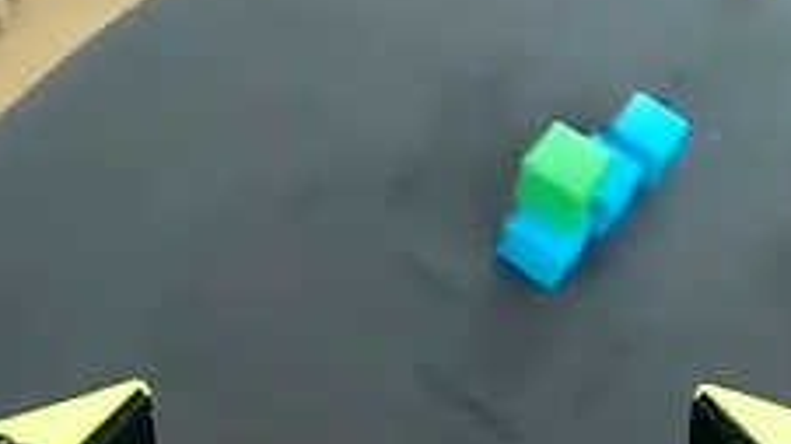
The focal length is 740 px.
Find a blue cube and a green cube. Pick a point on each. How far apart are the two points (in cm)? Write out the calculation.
Blue cube: pixel (537, 249), depth: about 32.0 cm
Green cube: pixel (561, 173), depth: about 30.1 cm
Difference across the image: about 3.6 cm
Depth difference = 32.0 - 30.1 = 1.9 cm
Distance = sqrt(difference across the image^2 + depth difference^2) = sqrt(3.6^2 + 1.9^2) = 4.1 cm
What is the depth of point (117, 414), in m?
0.094
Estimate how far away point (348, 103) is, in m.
0.397
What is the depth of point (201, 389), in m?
0.301
